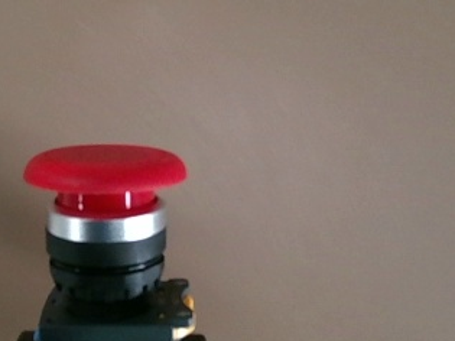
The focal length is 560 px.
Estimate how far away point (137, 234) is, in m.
0.137
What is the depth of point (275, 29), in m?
0.379
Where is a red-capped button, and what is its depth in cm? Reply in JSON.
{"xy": [98, 179], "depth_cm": 13.4}
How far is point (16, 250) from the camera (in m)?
0.380
